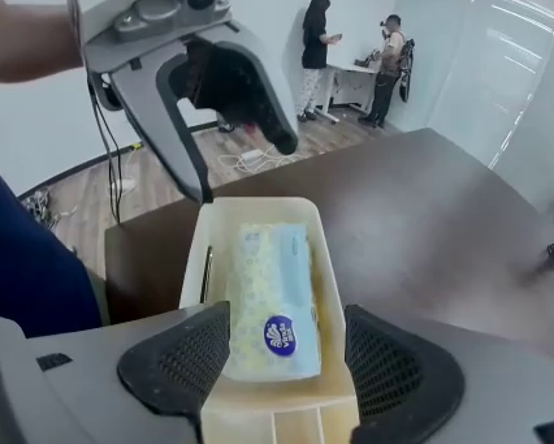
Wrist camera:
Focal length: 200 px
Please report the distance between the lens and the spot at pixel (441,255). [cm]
28.7 centimetres
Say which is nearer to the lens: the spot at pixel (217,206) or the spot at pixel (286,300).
the spot at pixel (286,300)
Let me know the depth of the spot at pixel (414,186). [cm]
40.3 centimetres
